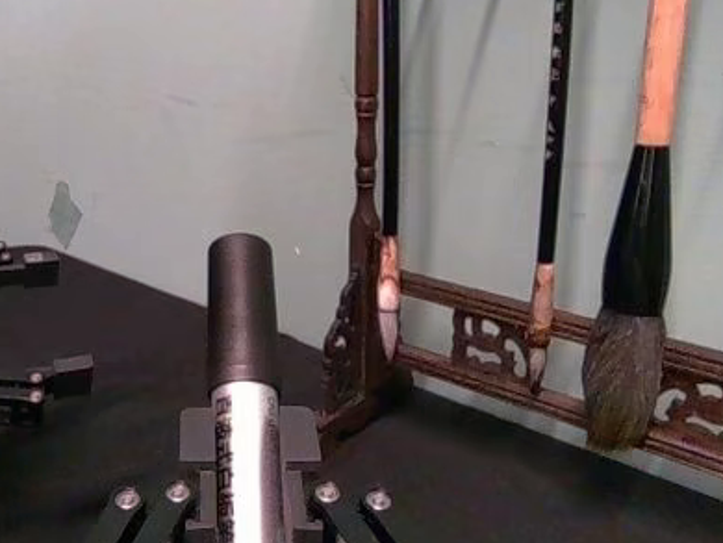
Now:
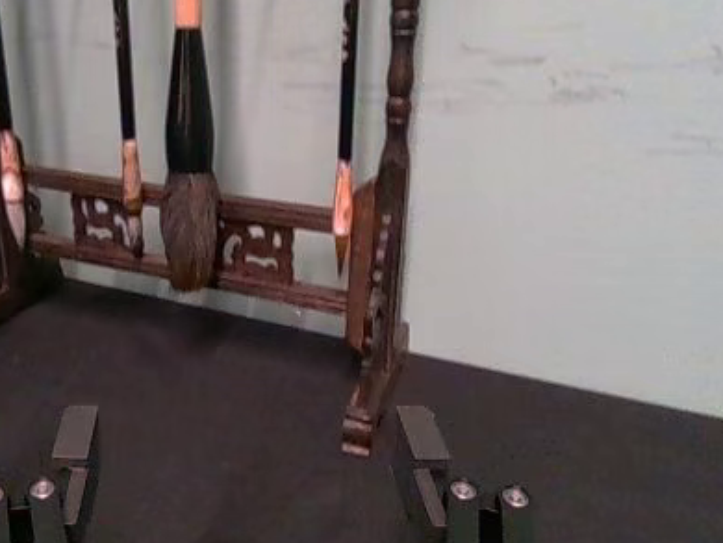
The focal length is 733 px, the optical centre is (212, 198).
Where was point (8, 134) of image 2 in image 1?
[392, 240]
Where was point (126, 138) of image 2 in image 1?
[542, 260]
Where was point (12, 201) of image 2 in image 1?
[386, 310]
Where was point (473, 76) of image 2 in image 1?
out of view
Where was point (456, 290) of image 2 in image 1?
out of view
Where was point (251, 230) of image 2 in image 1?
[701, 387]
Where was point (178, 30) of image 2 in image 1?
[639, 147]
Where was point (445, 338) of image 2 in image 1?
out of view
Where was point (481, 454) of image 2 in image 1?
out of view
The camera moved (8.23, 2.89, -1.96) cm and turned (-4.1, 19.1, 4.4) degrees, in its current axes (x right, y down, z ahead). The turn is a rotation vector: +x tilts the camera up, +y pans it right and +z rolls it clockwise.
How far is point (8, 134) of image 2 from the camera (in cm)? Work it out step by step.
In image 1: (392, 240)
Lens distortion: small
Corrected for the turn = (392, 240) rotated by (4.1, -19.1, -4.4) degrees = (145, 182)
Shift in x = 145 - 8 = 137 px
Pixels from centre = 145 - 212 = -67 px
Depth = (focal length * move right - pixels from centre * move ahead) / shift = (733 * 8.23 - (-67) * (-1.96)) / 137 = (6032.59 - 131.32) / 137 = 5901.27 / 137 = 43.1 cm
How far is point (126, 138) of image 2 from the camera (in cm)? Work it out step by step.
In image 1: (542, 260)
Lens distortion: small
Corrected for the turn = (542, 260) rotated by (4.1, -19.1, -4.4) degrees = (279, 190)
Shift in x = 279 - 126 = 153 px
Pixels from centre = 279 - 212 = 67 px
Depth = (focal length * move right - pixels from centre * move ahead) / shift = (733 * 8.23 - 67 * (-1.96)) / 153 = (6032.59 - (-131.32)) / 153 = 6163.91 / 153 = 40.3 cm
